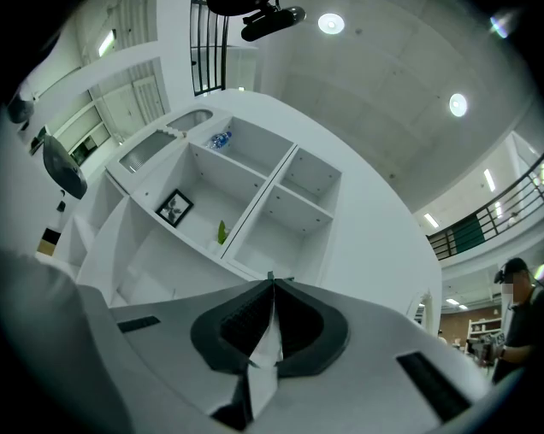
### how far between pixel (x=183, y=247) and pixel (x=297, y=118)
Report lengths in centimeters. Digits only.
177.2

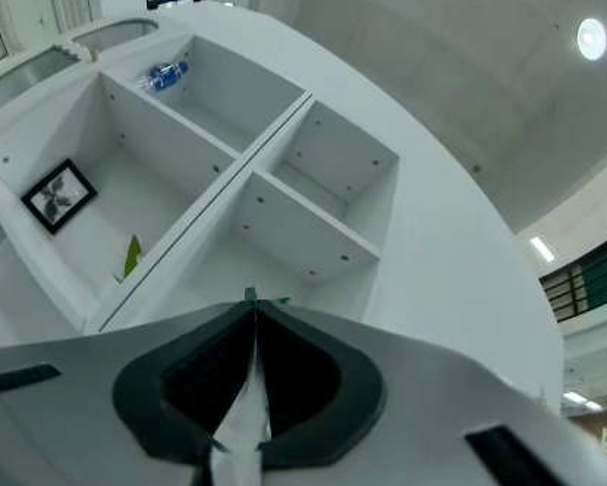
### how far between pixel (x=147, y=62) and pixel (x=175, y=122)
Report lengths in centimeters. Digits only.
28.1

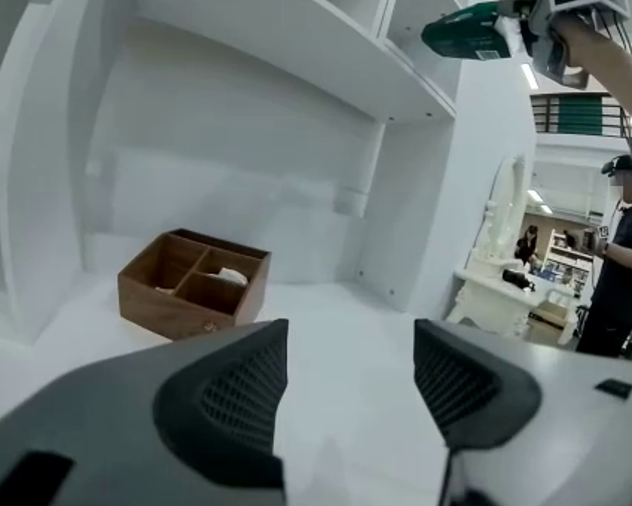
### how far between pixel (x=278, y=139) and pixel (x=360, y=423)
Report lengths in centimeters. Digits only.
54.9

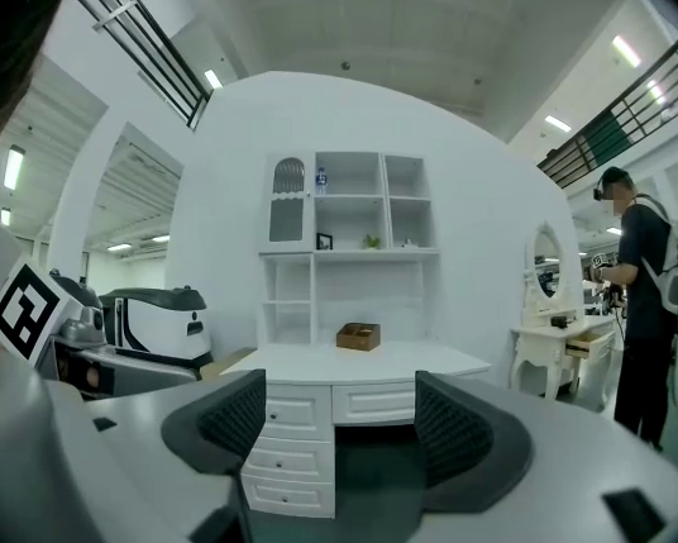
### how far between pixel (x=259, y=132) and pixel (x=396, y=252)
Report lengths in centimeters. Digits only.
160.1

